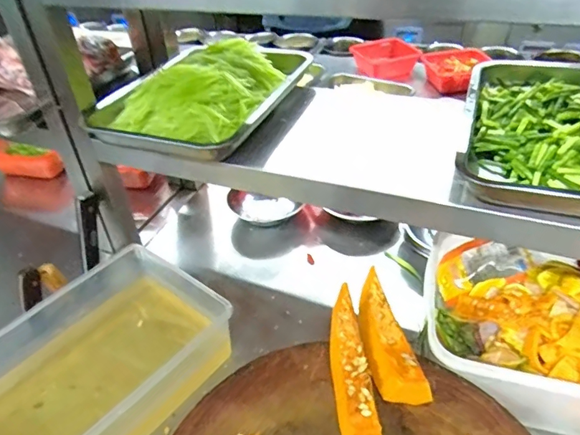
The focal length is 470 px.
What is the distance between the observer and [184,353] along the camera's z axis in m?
0.581

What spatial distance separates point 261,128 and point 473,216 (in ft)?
1.072

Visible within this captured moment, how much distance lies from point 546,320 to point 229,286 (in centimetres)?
46.7

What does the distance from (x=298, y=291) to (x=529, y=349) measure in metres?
0.363

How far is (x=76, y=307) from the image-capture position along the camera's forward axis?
725 mm

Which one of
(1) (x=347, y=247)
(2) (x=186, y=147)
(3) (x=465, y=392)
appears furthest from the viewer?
(1) (x=347, y=247)

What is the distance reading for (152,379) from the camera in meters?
0.547

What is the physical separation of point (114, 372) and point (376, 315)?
1.252ft

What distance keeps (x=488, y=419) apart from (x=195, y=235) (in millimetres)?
675

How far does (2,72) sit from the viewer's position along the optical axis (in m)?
0.855

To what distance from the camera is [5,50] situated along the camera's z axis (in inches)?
33.28

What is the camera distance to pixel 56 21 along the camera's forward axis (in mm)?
588

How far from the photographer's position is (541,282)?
67.1 centimetres

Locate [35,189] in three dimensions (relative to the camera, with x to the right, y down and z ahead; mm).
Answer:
(-588, -64, 1050)

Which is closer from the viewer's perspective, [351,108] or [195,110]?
[195,110]

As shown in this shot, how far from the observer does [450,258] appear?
29.19 inches

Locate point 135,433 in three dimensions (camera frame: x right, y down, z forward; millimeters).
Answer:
(-191, 266, 568)

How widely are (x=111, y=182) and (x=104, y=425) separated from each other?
1.327 feet

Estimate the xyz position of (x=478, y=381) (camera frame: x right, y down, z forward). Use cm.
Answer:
(21.6, 18.9, 55.5)

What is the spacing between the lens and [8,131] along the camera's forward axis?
0.704 m

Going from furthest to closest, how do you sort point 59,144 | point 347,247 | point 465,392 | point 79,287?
point 347,247 → point 59,144 → point 79,287 → point 465,392

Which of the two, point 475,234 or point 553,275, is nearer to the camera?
point 475,234

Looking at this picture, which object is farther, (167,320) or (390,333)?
(167,320)
